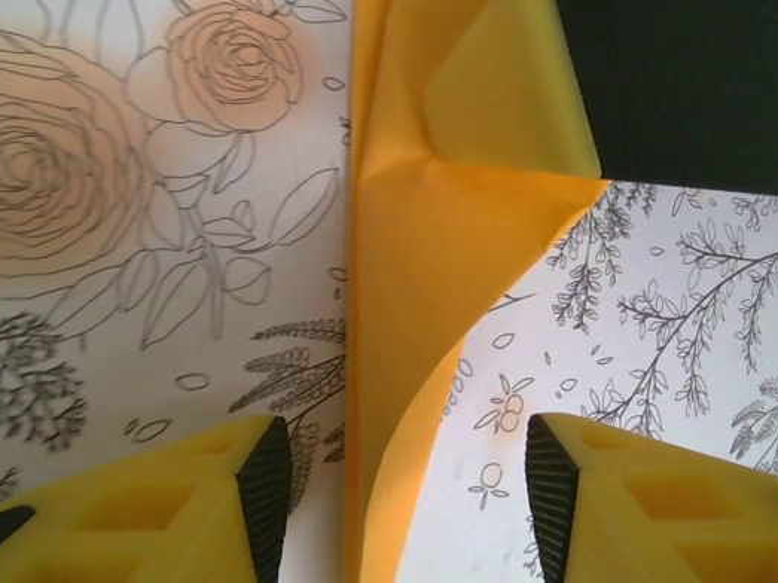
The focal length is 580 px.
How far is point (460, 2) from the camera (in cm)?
12.5
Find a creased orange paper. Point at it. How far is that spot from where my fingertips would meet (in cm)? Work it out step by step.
Where the fingertips would meet: pixel (409, 439), depth ≈ 9.4 cm
Creased orange paper: pixel (444, 232), depth ≈ 12.2 cm
Forward = object depth − fingertip depth = 12.2 − 9.4 = 2.8 cm
Right of the fingertips ≈ 0.8 cm
Down from the fingertips ≈ -3.3 cm
Total distance = √(forward² + right² + down²) = √(2.8² + 0.8² + (-3.3)²) = 4.4 cm
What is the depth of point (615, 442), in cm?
7.8
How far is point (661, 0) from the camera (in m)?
0.076
